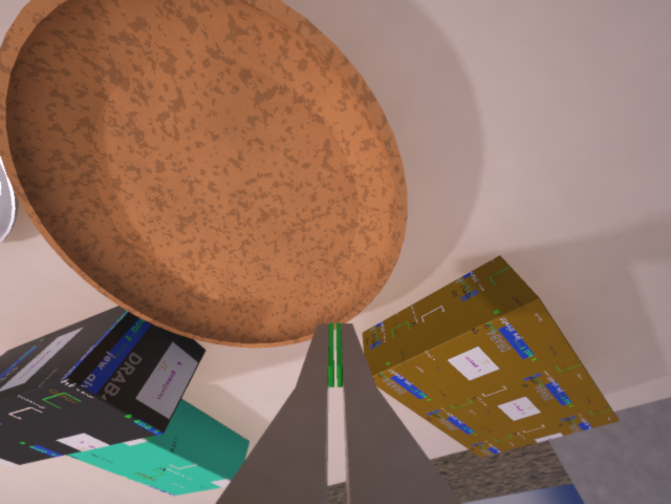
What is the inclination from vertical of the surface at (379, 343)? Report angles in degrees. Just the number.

0

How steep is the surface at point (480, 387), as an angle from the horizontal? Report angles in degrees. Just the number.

0

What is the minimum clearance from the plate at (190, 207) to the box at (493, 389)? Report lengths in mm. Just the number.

38

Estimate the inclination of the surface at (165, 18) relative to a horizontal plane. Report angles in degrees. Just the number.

38

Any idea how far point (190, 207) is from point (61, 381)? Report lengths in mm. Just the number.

115

